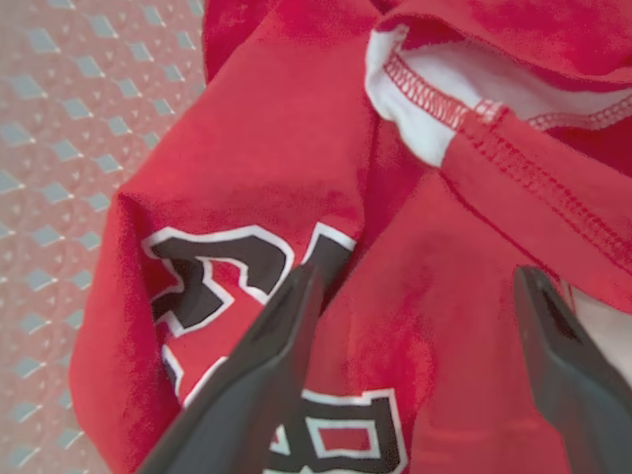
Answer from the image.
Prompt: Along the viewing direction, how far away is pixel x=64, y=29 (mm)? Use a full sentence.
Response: From the lens, pixel x=64, y=29 is about 129 millimeters away.

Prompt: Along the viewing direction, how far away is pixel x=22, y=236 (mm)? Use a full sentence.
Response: From the lens, pixel x=22, y=236 is about 130 millimeters away.

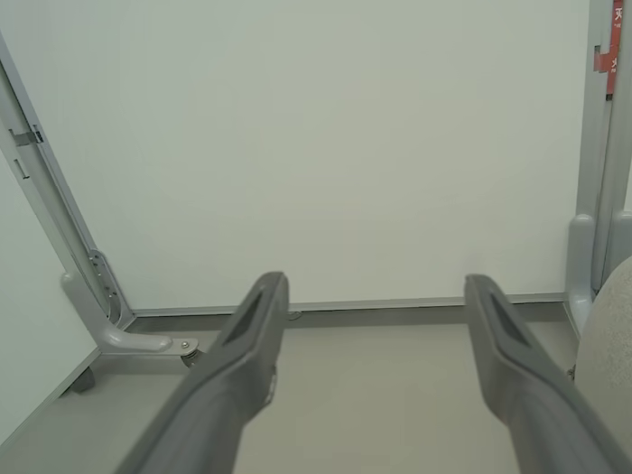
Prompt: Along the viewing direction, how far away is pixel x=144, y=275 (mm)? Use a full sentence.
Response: From the lens, pixel x=144, y=275 is about 1001 millimeters away.

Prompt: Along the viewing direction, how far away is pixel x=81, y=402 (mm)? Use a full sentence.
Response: From the lens, pixel x=81, y=402 is about 930 millimeters away.

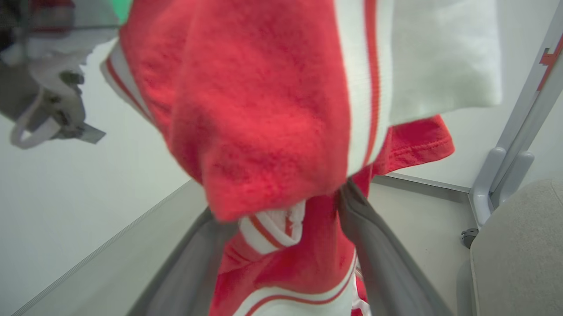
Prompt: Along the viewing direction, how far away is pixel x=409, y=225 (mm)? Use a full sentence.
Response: From the lens, pixel x=409, y=225 is about 667 millimeters away.

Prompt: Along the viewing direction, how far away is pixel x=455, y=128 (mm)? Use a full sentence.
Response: From the lens, pixel x=455, y=128 is about 622 millimeters away.

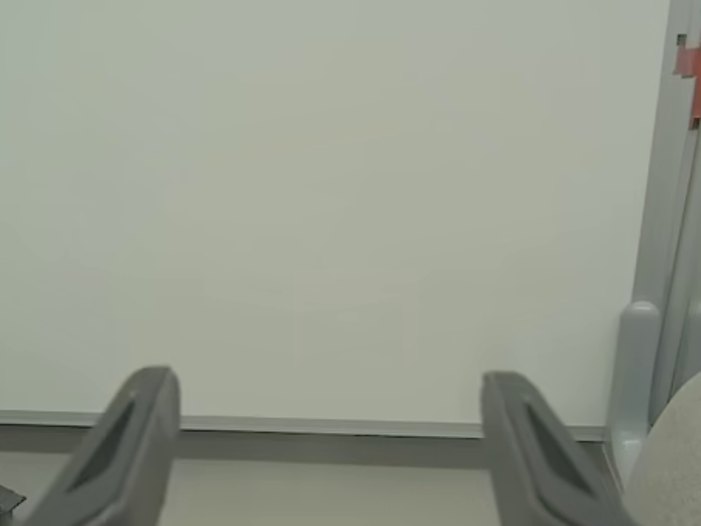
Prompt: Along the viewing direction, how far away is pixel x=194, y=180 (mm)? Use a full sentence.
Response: From the lens, pixel x=194, y=180 is about 818 millimeters away.

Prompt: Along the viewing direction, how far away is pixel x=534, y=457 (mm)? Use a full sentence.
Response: From the lens, pixel x=534, y=457 is about 92 millimeters away.

